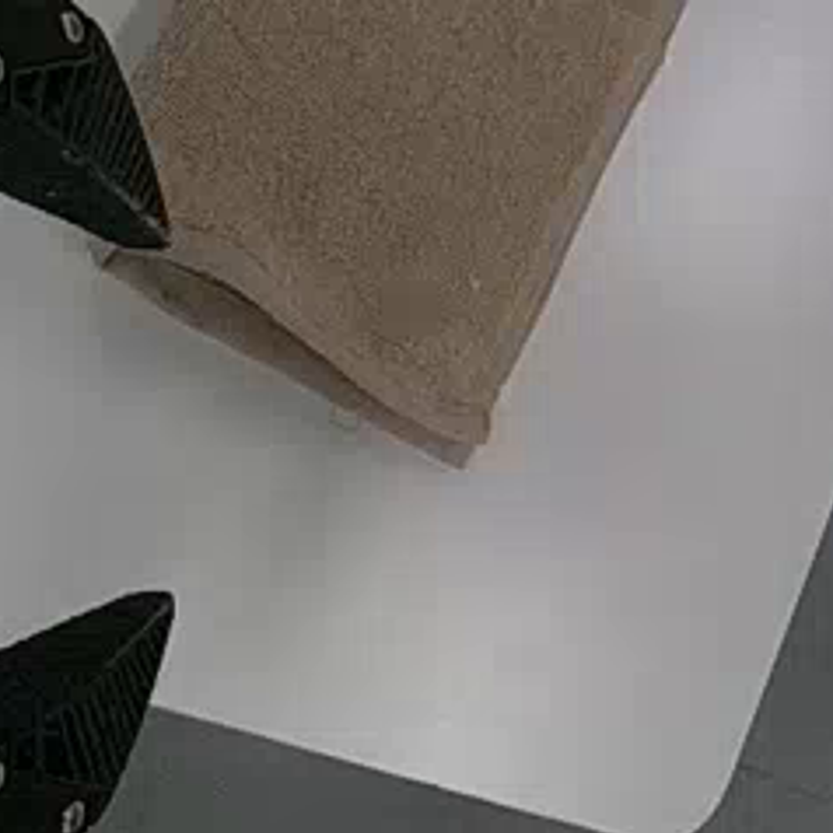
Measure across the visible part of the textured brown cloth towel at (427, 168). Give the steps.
Actual span ~ 16.9 cm
Opposite edges: (163, 46), (573, 235)
Apparent span = sqrt((573 - 163)**2 + (235 - 46)**2) = 451 px
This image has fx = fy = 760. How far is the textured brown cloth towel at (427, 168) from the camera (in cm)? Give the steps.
Depth = focal length * actual span / apparent span = 760 * 16.9 / 451 = 28.5 cm
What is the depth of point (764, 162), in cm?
37.2
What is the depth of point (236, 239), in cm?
26.2
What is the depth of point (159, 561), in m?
0.26
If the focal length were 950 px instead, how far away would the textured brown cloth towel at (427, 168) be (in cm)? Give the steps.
Depth = focal length * actual span / apparent span = 950 * 16.9 / 451 = 35.6 cm
